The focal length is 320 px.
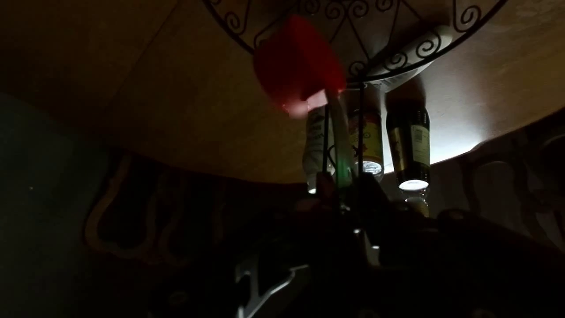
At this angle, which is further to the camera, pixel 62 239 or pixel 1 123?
pixel 62 239

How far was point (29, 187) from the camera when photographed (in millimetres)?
936

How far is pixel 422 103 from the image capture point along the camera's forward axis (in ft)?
1.857

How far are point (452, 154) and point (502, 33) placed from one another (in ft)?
0.955

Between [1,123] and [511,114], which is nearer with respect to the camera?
[511,114]

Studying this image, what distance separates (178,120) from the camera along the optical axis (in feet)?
2.314

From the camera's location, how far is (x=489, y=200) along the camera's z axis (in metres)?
1.079

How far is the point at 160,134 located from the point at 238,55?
332 mm

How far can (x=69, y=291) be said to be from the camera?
1056 millimetres

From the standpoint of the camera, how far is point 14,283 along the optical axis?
901 mm

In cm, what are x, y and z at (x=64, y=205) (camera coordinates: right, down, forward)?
(-71.5, 14.7, 105.0)

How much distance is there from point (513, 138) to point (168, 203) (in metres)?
1.224

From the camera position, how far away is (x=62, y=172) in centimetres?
104.0

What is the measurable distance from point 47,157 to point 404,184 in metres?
1.028

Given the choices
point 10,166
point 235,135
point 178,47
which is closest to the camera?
point 178,47

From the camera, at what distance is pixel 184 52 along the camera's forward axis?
0.542m

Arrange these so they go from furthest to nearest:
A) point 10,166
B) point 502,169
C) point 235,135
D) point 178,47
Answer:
point 502,169 > point 10,166 > point 235,135 > point 178,47

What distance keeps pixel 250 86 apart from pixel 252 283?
0.515 metres

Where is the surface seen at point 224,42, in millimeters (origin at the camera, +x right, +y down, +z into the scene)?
(-97, -186, 514)

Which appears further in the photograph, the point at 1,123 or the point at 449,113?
the point at 1,123

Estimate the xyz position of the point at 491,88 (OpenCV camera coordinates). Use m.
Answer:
(0.331, -0.116, 0.520)

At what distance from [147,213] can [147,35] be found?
844 millimetres

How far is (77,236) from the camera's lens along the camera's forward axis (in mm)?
1093
